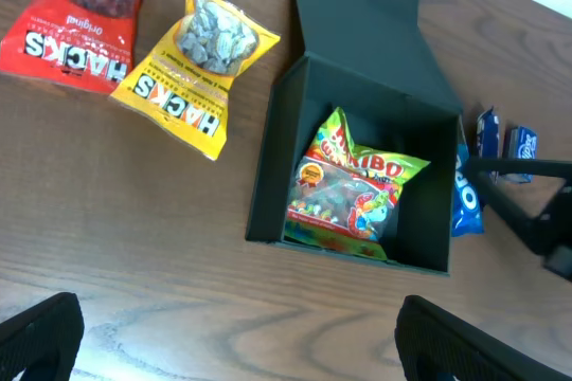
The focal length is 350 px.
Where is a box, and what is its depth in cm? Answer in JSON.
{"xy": [367, 70], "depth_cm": 34.8}
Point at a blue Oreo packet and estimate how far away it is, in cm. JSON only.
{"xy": [468, 223], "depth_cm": 43.2}
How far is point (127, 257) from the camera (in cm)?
33.0
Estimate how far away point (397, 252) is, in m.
0.418
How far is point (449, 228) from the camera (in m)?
0.358
